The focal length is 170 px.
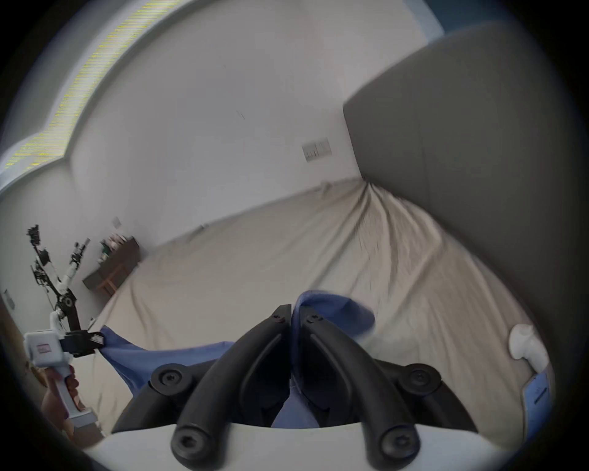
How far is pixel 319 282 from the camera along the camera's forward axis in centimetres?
43.7

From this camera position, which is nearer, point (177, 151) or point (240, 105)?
point (240, 105)

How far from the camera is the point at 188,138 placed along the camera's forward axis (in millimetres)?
995

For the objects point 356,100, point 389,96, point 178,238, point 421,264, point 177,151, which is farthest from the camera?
point 178,238

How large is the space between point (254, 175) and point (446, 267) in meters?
1.183

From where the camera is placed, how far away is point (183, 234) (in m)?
1.383

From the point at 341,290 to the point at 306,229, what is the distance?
1.201 ft

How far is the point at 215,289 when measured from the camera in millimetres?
560

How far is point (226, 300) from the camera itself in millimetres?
488

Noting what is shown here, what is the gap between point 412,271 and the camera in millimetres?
351

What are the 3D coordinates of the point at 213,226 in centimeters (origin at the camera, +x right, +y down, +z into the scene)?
(-61.2, -7.2, 123.1)

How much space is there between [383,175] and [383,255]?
47.6 cm

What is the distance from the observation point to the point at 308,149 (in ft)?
3.533

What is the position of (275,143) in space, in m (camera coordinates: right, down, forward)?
(-0.127, -0.619, 1.054)

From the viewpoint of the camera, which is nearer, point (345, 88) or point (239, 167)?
point (345, 88)

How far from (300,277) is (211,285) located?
346 mm

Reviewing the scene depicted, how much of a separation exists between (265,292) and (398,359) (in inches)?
14.57

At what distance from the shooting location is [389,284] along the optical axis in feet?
1.152

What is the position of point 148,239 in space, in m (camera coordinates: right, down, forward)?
(-1.529, 0.032, 1.405)

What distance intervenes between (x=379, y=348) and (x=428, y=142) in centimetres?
50.0

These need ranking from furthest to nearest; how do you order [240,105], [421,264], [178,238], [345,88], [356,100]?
[178,238]
[240,105]
[345,88]
[356,100]
[421,264]

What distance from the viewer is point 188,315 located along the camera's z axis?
46.9 cm

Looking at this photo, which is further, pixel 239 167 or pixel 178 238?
pixel 178 238
